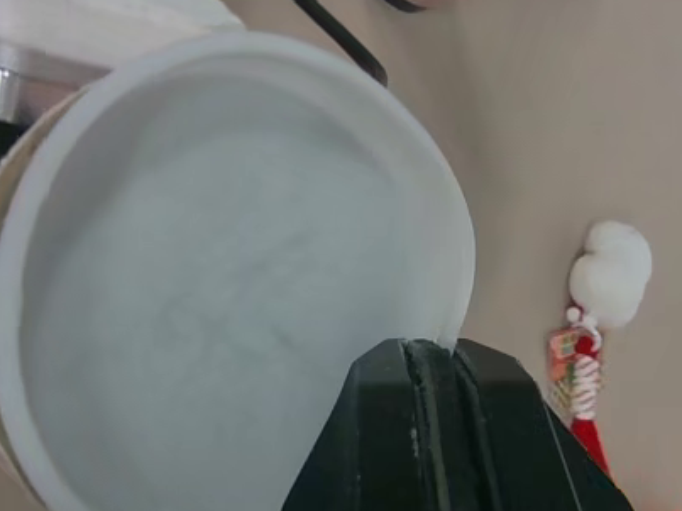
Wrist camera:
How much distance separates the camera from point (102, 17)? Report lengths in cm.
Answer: I'd say 12.3 cm.
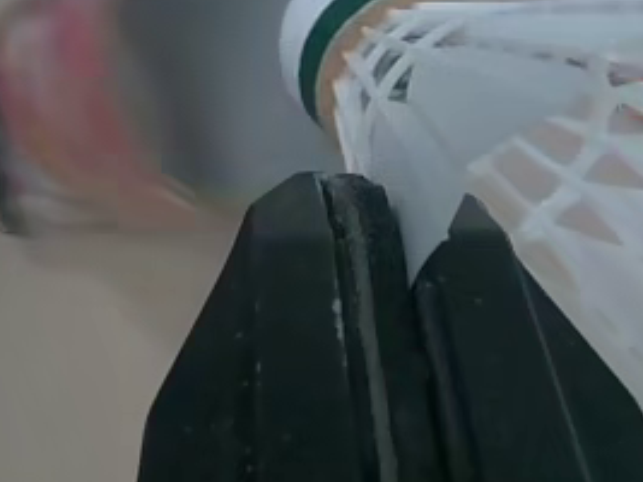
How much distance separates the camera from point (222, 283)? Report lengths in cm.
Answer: I'd say 7.4 cm.
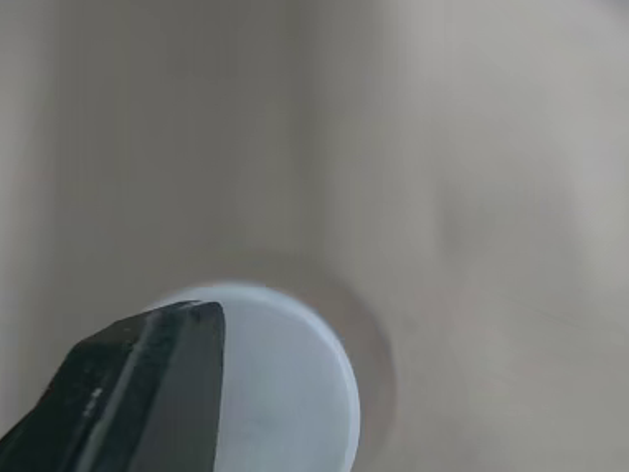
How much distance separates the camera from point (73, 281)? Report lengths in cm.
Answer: I'd say 17.5 cm.
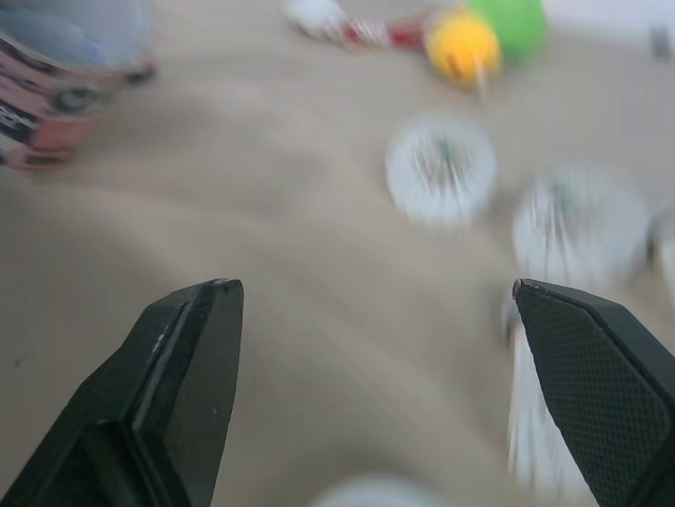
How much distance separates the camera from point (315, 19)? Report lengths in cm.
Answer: I'd say 45.8 cm.
